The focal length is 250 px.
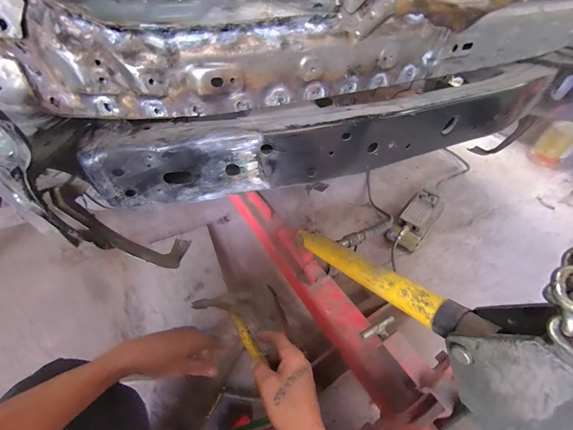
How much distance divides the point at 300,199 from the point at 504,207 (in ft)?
3.29

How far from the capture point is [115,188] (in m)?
0.37

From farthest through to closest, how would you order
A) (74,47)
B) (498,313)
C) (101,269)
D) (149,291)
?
1. (101,269)
2. (149,291)
3. (498,313)
4. (74,47)

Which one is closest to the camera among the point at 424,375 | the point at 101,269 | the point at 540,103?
the point at 424,375

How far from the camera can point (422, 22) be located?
35.5 cm

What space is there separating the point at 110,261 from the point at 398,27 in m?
1.19

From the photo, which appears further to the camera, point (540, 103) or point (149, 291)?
point (149, 291)

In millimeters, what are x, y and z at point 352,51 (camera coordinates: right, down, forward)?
(90, -223, 344)

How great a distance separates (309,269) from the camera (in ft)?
2.41

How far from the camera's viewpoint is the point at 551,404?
271mm

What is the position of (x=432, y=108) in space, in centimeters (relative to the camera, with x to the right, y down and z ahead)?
(22.7, -16.6, 39.4)

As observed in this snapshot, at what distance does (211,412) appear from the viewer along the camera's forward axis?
2.235ft

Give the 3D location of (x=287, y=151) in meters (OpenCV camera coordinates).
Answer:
(0.001, -0.099, 0.390)

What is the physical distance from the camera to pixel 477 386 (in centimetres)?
34.5

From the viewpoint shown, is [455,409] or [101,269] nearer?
[455,409]

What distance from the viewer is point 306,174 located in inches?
16.70

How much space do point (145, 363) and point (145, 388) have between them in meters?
0.55

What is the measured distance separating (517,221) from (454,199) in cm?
27.2

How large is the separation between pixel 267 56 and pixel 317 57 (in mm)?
69

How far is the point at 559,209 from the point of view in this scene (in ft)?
3.87

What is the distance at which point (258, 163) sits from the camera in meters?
0.40

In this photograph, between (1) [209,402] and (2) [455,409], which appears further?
(1) [209,402]

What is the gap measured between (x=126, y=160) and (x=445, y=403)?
2.122 feet
